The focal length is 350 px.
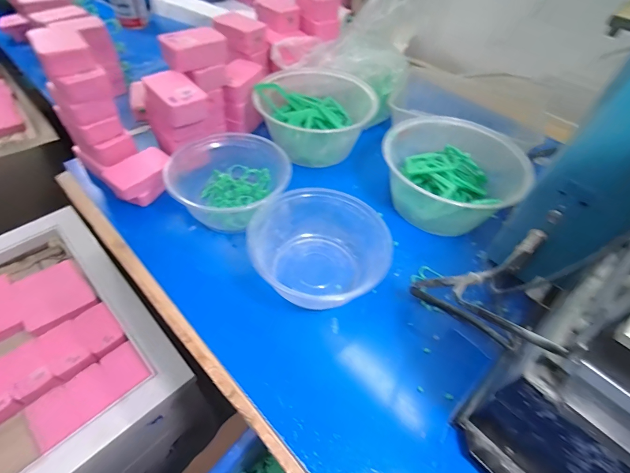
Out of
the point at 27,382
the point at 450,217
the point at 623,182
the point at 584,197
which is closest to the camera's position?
the point at 623,182

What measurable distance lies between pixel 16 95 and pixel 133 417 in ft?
2.55

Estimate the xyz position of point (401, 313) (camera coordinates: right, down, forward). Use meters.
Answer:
(0.087, 0.078, 0.351)

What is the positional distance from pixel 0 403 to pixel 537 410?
0.57 meters

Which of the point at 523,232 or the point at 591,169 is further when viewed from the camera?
the point at 523,232

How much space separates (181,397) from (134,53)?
689 millimetres

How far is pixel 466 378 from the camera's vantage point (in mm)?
306

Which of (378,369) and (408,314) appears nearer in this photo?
(378,369)

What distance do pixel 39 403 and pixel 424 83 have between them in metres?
0.74

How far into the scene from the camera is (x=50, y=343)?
1.559 ft

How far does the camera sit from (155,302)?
343 millimetres

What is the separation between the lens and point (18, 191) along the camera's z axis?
27.25 inches

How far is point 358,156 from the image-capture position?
1.653 ft

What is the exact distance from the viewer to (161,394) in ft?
1.40

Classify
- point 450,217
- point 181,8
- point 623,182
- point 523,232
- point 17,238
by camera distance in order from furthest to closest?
1. point 181,8
2. point 17,238
3. point 450,217
4. point 523,232
5. point 623,182

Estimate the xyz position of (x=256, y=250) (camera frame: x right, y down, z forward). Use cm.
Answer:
(-5.4, 1.3, 32.6)

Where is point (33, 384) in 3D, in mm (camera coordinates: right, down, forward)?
(-357, 188, 440)

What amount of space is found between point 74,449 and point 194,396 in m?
0.15

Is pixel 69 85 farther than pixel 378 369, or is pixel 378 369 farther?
pixel 69 85

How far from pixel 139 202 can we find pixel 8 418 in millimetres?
314

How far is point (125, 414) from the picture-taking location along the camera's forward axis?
0.41m

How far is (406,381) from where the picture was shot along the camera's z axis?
1.008ft

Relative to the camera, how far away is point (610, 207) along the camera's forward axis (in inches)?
10.59
